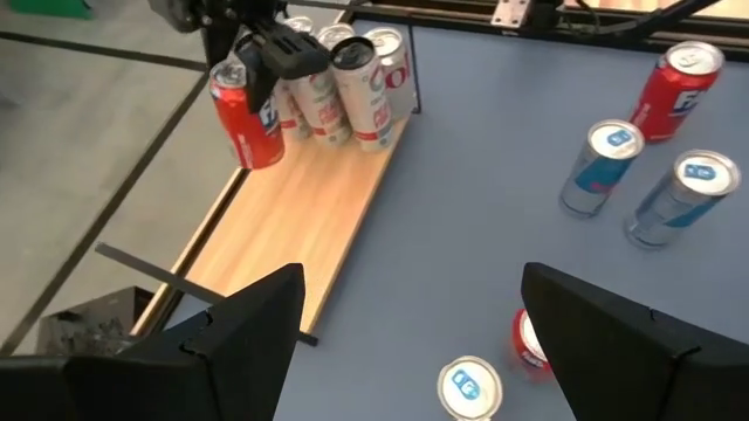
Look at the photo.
> Which of the slim can at (357, 68) or the silver can at (700, 180) has the larger y coordinate if y increases downward in the image?
the silver can
> With the least rotation, the arm should get the silver can at (700, 180) off the edge of the image. Should the camera yaw left or right?
left
> If motion from the silver can at (700, 180)'s position to the slim can at (357, 68)'s position continued one more equal step, would it end up to the left or right of the slim can at (357, 68)?
left
> With a dark bar growing down from the image's top, would the silver can at (700, 180) stay uncovered longer than the slim can at (357, 68)?
yes
